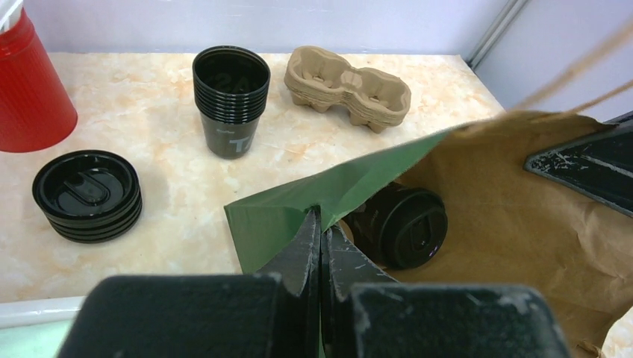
Which is closer: the spot at (544, 157), the spot at (340, 128)? Tell me briefly.
It looks like the spot at (544, 157) is nearer.
How far is the spot at (340, 128) located from the spot at (142, 254) in centimeters? Tell me briefly.
Straight line: 36.1 centimetres.
Please compute the straight-line distance between the spot at (595, 57) and the spot at (68, 203). [centimeters] Tell me briefly.
My estimate is 91.0 centimetres.
Find the depth of the spot at (356, 112). [centimeters] Tell me briefly.
53.4 centimetres from the camera.
Please estimate how far the spot at (544, 157) lies from the spot at (536, 248). [centimeters] Tell me briefly.
My estimate is 7.0 centimetres.
